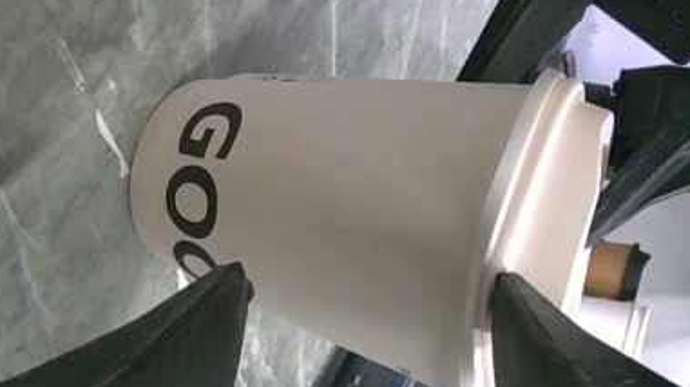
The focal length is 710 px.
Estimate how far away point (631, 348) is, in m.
0.893
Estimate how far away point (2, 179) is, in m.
0.163
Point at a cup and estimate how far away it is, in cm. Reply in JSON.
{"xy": [375, 203], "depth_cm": 15.8}
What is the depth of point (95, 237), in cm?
19.3
